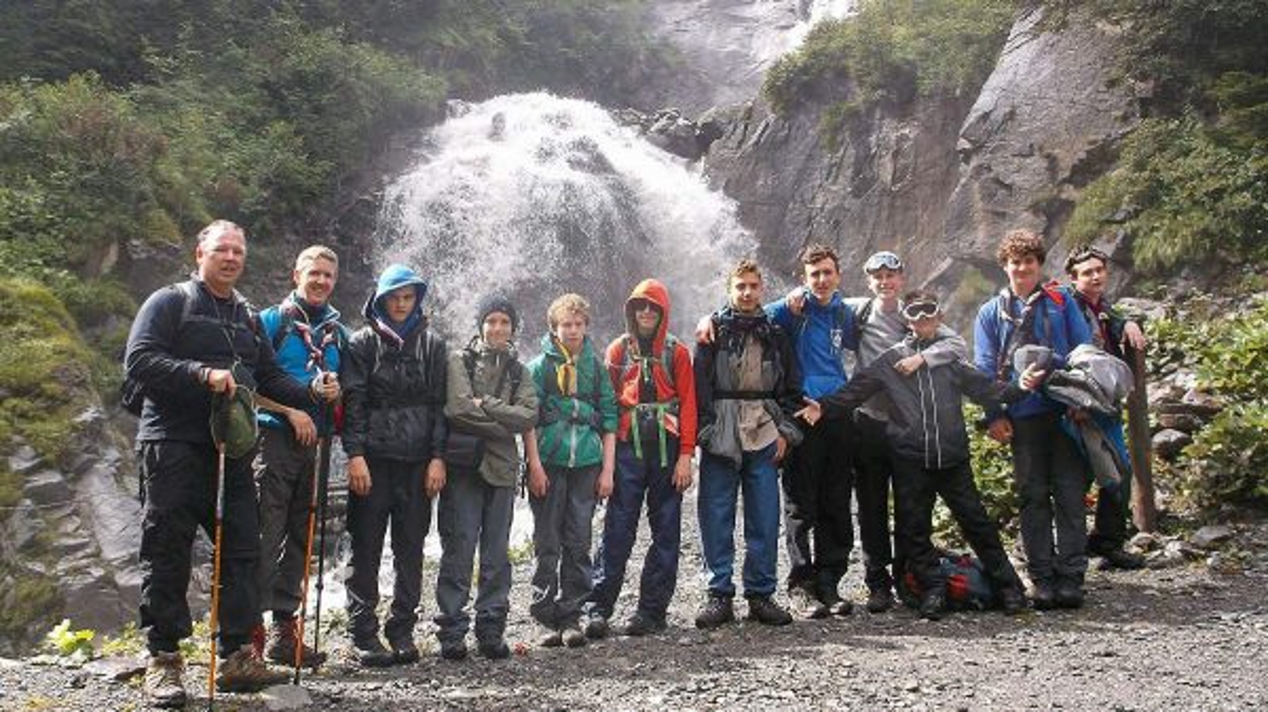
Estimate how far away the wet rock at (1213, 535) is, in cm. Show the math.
Endpoints: (1188, 536), (1232, 536)
Physical span: about 31.6 cm
Span in the image = 1232 - 1188 = 44 px
Focal length: about 940 px
Distance from the camera = focal length * physical span / span in the image = 940 * 31.6 / 44 = 675.1 cm
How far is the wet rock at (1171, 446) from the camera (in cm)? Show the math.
Endpoints: (1151, 440), (1191, 440)
Physical span: about 34.2 cm
Span in the image = 1191 - 1151 = 40 px
Distance from the camera = focal length * physical span / span in the image = 940 * 34.2 / 40 = 803.7 cm
